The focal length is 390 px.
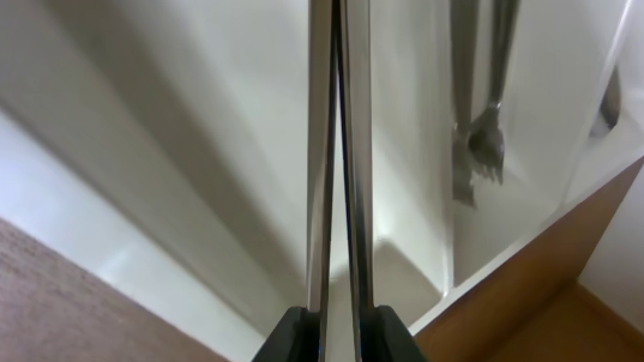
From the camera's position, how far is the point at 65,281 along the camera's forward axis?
0.16 metres

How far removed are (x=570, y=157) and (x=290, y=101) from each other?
6.89 inches

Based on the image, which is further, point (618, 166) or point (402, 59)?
point (618, 166)

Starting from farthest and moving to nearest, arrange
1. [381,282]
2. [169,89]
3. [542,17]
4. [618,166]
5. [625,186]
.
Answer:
[625,186]
[618,166]
[381,282]
[542,17]
[169,89]

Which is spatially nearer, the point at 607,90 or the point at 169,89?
the point at 169,89

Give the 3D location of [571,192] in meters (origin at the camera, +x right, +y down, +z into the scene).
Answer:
(0.177, 0.008, 0.264)

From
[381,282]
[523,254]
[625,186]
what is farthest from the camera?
[625,186]

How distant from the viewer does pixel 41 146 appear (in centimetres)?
7.7

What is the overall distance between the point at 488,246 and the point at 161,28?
9.10 inches

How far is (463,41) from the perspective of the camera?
0.18 m

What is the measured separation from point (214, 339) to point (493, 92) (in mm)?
187

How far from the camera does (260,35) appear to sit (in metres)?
0.14

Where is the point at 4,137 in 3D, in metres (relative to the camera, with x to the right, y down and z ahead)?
(-0.057, -0.008, 0.073)

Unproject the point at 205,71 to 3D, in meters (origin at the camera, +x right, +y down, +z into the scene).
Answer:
(-0.039, -0.037, 0.135)

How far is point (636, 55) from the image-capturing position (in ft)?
0.83

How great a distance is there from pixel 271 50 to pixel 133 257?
0.08 meters

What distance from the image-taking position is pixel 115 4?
0.11 metres

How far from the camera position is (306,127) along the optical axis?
0.559 ft

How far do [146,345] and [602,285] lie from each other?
809 millimetres

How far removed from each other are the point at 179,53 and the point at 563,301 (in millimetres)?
864

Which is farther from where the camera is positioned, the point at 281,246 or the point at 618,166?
the point at 618,166

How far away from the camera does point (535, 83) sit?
0.682 ft

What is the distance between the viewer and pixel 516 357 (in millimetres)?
715
